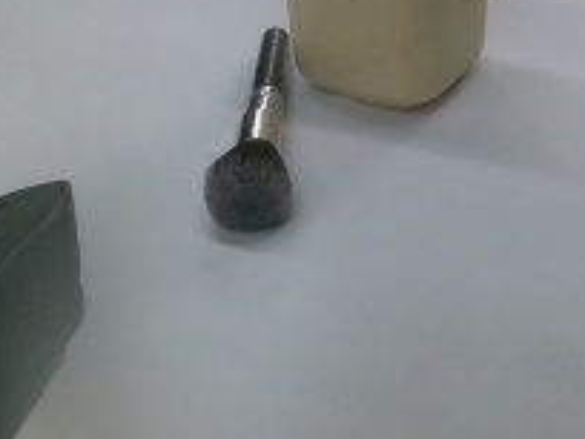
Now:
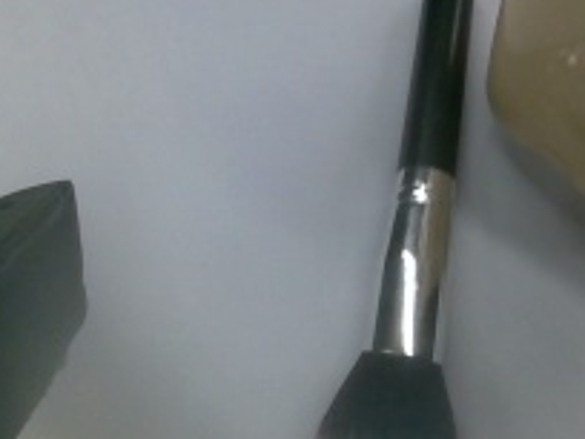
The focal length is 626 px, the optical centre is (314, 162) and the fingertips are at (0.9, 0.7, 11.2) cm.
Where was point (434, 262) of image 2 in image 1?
[272, 114]
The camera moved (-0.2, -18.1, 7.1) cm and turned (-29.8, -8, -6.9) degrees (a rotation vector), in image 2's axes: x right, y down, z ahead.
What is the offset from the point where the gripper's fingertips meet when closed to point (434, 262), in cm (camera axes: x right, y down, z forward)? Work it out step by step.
Match in image 1: (272, 114)
Lens distortion: small
Without the rotation = (272, 114) rotated by (29.8, 8, 6.9) degrees = (392, -263)
Shift in y = -263 − 262 = -525 px
Pixels from centre = -263 − 162 = -425 px
Depth = (focal length × move down − pixels from centre × move ahead) ÷ shift = (626 × (-18.1) − (-425) × 7.1) ÷ (-525) = (-11330.6 − (-3017.5)) ÷ (-525) = -8313.1 ÷ (-525) = 15.8 cm
Right of the camera = (x − centre x) × depth ÷ focal length = (434 − 314) × 15.8 ÷ 626 = 3.0 cm
Down from the camera = (y − centre y) × depth ÷ focal length = (262 − 162) × 15.8 ÷ 626 = 2.5 cm
From the fingertips = (right, down, depth) − fingertips = (3.0, 2.5, 15.8) − (0.9, 0.7, 11.2) = (2.1, 1.8, 4.6) cm
Between the fingers? no
